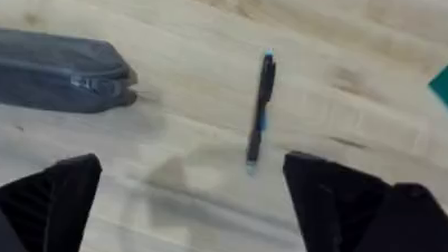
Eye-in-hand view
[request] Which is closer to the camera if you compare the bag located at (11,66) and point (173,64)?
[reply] The bag located at (11,66)
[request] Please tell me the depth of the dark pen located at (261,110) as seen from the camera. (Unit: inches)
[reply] Roughly 19.3 inches
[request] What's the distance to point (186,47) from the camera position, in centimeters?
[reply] Roughly 48.7 centimeters
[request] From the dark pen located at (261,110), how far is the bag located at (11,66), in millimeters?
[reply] Roughly 274 millimeters
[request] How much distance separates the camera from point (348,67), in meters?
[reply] Roughly 0.510 meters
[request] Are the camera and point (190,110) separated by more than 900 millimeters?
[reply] Nope
